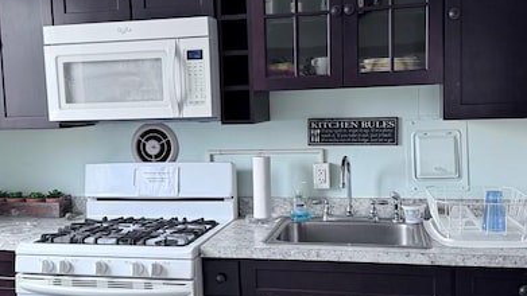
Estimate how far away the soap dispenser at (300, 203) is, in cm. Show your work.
Endpoints: (300, 183), (300, 221)
True span: about 17.4 cm
Span in pixels = 221 - 183 = 38 px
Focal length: about 580 px
Distance from the camera = focal length * true span / span in pixels = 580 * 17.4 / 38 = 265.6 cm
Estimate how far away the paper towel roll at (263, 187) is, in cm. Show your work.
Endpoints: (261, 155), (262, 220)
True span: about 29.3 cm
Span in pixels = sqrt((262 - 261)^2 + (220 - 155)^2) = 65 px
Distance from the camera = focal length * true span / span in pixels = 580 * 29.3 / 65 = 261.4 cm
